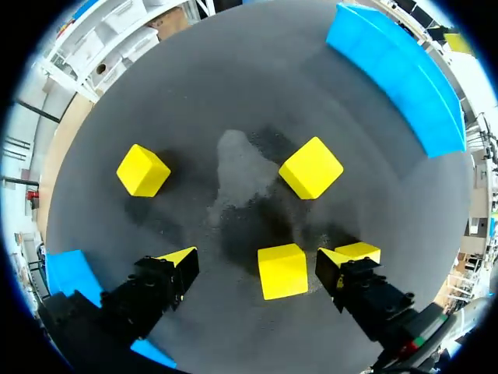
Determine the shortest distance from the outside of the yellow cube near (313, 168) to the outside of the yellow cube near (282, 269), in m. approx. 0.032 metres
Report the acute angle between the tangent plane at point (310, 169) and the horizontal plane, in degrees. approx. 2 degrees
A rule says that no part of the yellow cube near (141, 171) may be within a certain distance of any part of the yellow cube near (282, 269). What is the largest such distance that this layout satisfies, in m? approx. 0.089 metres
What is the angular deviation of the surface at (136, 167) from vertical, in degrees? approx. 85 degrees
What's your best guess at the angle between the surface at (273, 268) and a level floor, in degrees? approx. 6 degrees
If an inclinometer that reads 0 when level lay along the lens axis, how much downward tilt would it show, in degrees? approx. 84 degrees
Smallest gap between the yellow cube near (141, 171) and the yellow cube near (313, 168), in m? approx. 0.084 metres
